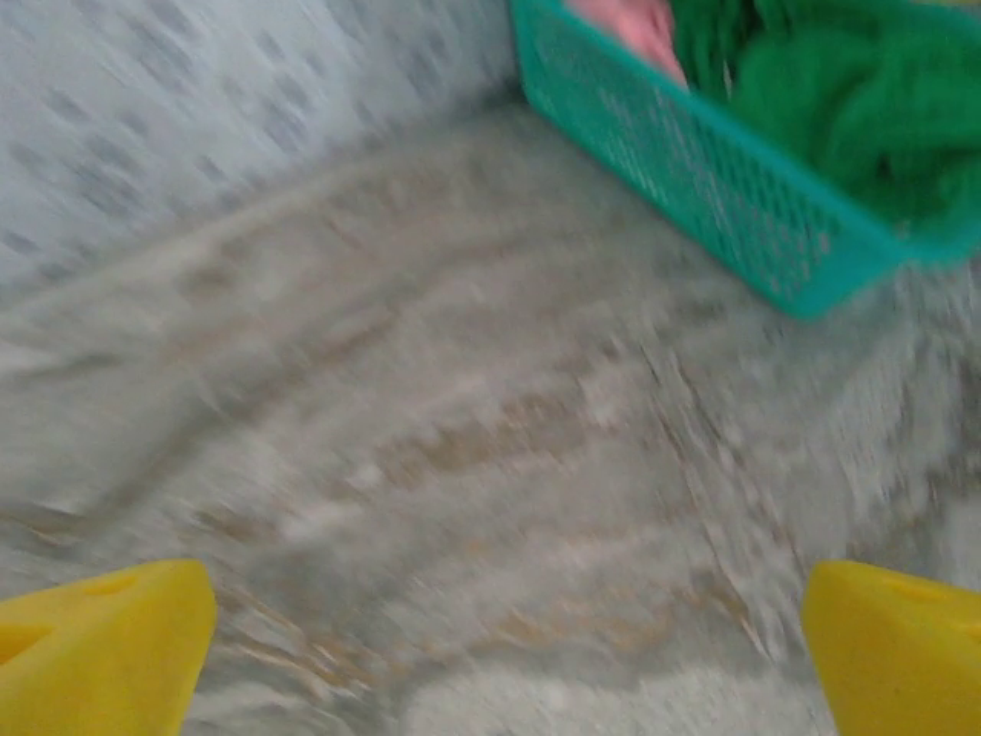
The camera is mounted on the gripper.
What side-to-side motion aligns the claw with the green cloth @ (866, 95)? right 20.5 centimeters
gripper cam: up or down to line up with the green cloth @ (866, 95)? up
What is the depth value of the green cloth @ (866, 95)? 33.9 centimeters
